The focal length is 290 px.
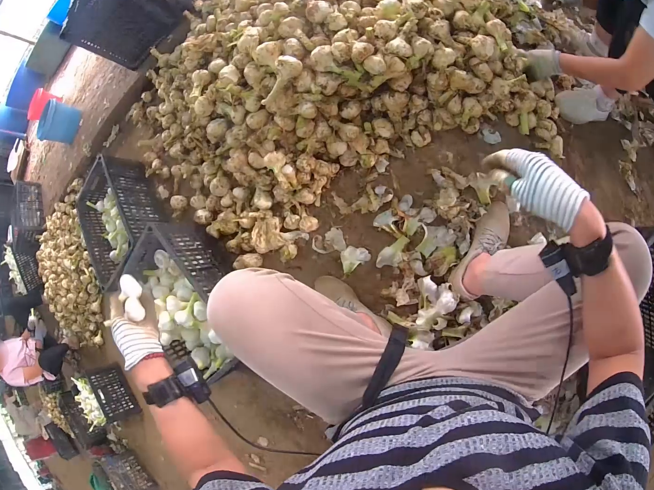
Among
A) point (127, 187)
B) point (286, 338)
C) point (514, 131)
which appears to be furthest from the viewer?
point (127, 187)

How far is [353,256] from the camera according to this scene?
0.74m

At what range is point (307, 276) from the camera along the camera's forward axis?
772 mm

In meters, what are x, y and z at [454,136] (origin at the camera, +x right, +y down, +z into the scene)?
(0.326, -0.272, 0.641)

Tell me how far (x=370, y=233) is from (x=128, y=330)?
59.0cm

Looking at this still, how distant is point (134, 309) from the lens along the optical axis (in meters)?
0.39

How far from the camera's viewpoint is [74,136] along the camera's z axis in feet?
3.58

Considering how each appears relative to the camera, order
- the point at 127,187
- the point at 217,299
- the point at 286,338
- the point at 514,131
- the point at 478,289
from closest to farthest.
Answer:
the point at 286,338, the point at 217,299, the point at 478,289, the point at 514,131, the point at 127,187

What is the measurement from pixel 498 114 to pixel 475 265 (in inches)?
16.06

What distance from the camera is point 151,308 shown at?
16.69 inches

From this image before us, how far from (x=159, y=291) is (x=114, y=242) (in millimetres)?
356

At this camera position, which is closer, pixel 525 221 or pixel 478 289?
pixel 478 289

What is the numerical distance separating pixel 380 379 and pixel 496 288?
30.4 cm

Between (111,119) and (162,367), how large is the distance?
1.28 metres

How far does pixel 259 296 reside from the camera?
1.195 feet

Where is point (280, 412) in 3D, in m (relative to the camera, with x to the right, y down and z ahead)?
(-0.139, 0.537, 0.800)

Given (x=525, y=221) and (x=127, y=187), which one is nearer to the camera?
(x=525, y=221)

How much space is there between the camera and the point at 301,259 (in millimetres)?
776

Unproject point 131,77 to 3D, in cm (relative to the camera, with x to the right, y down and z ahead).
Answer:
(-86.6, -75.6, 90.1)

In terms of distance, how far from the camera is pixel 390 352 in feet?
1.39

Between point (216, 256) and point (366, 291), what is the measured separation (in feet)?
1.53

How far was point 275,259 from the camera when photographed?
802 millimetres

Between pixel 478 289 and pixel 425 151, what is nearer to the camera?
pixel 478 289
